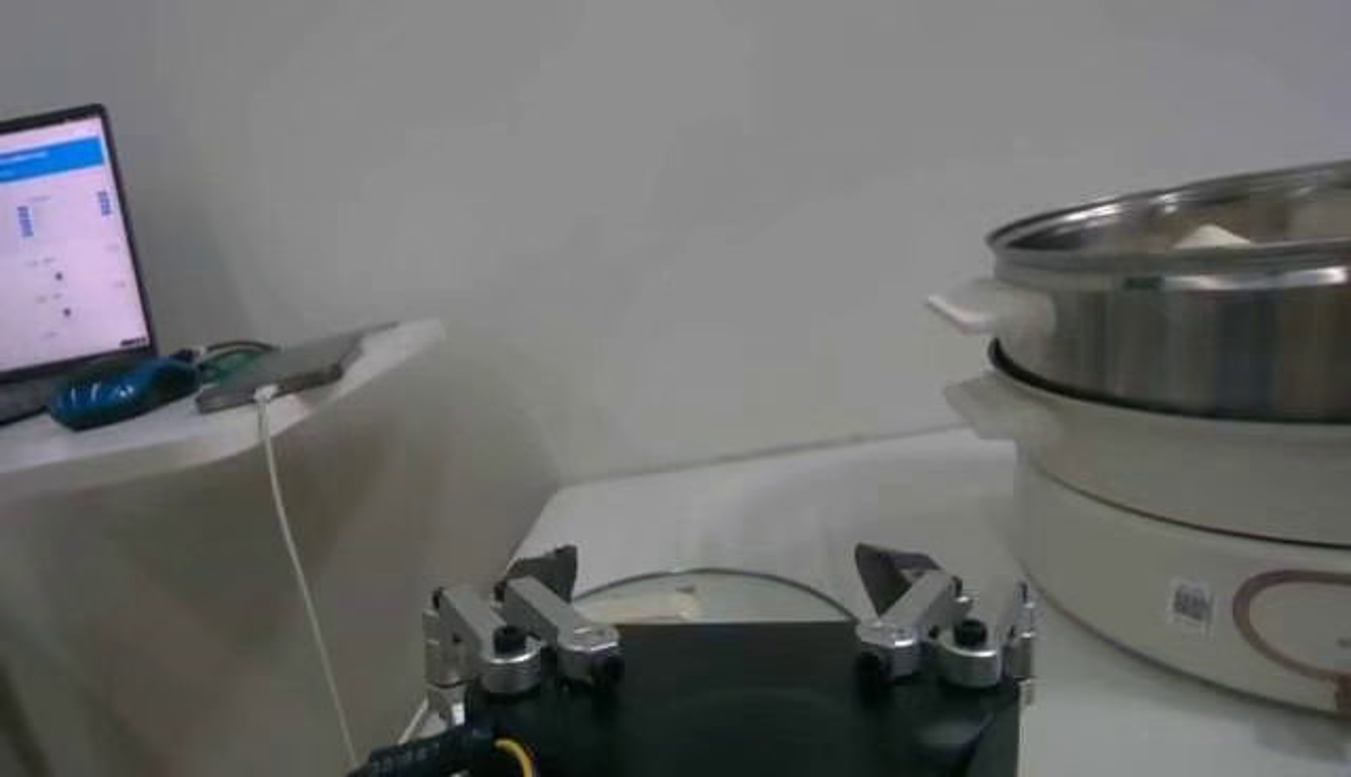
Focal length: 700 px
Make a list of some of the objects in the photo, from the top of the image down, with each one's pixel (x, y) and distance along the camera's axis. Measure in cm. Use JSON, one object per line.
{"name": "laptop", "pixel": [72, 296], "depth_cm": 64.1}
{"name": "stainless steel steamer pot", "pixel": [1227, 296], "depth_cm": 27.6}
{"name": "grey smartphone", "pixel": [315, 364], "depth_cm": 43.4}
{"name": "white electric cooker", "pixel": [1170, 378], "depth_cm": 30.2}
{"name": "blue computer mouse", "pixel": [98, 400], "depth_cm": 41.4}

